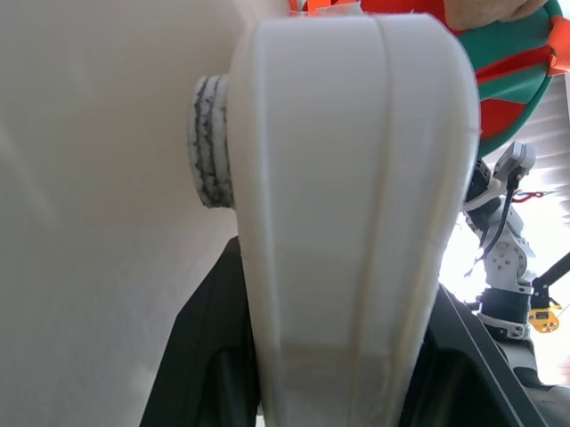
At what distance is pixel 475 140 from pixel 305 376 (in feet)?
0.156

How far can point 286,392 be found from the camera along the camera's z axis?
60 millimetres

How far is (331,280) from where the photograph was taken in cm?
5.5

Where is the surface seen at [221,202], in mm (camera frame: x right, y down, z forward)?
(-11, -2, 63)

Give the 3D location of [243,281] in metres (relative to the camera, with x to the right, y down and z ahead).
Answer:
(-0.008, 0.013, 0.069)

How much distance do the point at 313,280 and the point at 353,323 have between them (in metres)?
0.010

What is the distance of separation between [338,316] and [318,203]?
0.73 inches

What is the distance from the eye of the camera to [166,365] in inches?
2.14

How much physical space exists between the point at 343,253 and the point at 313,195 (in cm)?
1.0

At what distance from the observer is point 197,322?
60 millimetres

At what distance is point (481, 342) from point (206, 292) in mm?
49

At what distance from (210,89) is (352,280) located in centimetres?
4.1

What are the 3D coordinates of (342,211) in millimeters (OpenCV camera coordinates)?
(9, -1, 54)

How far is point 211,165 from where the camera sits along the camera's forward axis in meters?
0.061

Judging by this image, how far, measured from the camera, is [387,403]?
6.3cm

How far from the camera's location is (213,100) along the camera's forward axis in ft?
0.198

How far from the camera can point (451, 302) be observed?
65 mm

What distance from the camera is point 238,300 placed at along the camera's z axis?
64 mm
